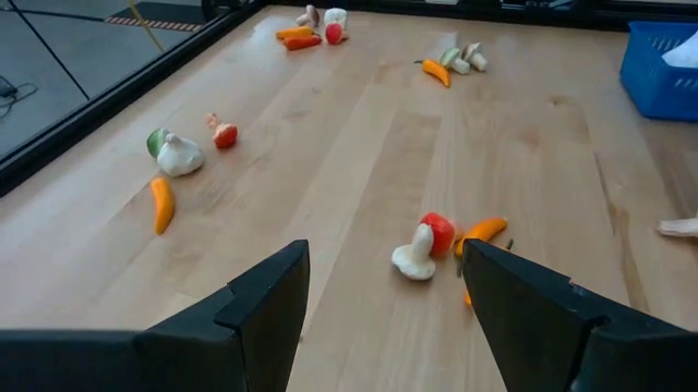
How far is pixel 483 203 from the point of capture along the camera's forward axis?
0.281 meters

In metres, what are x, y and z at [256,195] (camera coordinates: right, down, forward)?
(-0.079, -0.004, 0.296)

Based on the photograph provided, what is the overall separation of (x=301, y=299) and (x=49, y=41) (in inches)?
144.10

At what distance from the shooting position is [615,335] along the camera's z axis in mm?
54

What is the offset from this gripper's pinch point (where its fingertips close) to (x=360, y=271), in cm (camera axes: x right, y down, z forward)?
(-0.4, 3.0, 13.2)

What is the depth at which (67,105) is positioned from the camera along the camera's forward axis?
203.6 centimetres

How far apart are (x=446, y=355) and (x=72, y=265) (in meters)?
0.263

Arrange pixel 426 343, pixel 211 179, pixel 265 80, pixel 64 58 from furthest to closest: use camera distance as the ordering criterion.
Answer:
pixel 64 58 → pixel 265 80 → pixel 211 179 → pixel 426 343

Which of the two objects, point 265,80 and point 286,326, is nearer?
point 286,326

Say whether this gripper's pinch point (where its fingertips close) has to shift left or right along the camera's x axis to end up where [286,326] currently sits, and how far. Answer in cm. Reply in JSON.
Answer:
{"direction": "left", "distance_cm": 2.6}

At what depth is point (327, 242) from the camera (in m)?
0.259

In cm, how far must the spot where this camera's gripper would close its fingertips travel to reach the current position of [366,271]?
13.5

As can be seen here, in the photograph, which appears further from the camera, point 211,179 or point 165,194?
point 211,179

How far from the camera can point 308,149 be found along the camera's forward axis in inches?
13.23

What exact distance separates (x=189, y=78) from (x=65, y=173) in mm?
187

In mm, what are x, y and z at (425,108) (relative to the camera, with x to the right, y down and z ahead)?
(79, -98, 379)

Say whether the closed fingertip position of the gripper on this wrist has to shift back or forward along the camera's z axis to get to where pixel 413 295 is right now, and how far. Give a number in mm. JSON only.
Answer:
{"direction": "forward", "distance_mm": 118}

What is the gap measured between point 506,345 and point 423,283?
153 millimetres

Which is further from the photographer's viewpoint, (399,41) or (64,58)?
(64,58)

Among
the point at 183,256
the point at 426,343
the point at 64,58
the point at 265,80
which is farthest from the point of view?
the point at 64,58

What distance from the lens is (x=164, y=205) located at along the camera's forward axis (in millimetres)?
277

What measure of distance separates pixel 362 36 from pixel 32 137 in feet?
1.349

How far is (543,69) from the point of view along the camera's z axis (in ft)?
1.417

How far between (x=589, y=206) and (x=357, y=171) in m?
0.188

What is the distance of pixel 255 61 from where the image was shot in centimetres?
47.2

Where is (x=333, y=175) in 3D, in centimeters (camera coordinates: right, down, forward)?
(-1.6, -2.1, 30.9)

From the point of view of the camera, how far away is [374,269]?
9.53 inches
